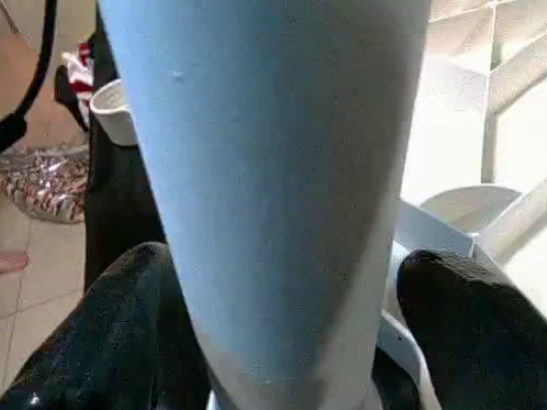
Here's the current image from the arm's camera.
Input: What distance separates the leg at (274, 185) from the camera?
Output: The camera is 0.055 m from the leg at (274, 185).
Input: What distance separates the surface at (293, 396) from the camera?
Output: The camera is 0.080 m from the surface at (293, 396).
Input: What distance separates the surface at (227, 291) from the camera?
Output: The camera is 0.068 m from the surface at (227, 291).
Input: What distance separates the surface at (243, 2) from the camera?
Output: The camera is 0.044 m from the surface at (243, 2).
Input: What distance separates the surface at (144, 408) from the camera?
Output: The camera is 0.077 m from the surface at (144, 408).
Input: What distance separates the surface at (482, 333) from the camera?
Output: The camera is 0.072 m from the surface at (482, 333).
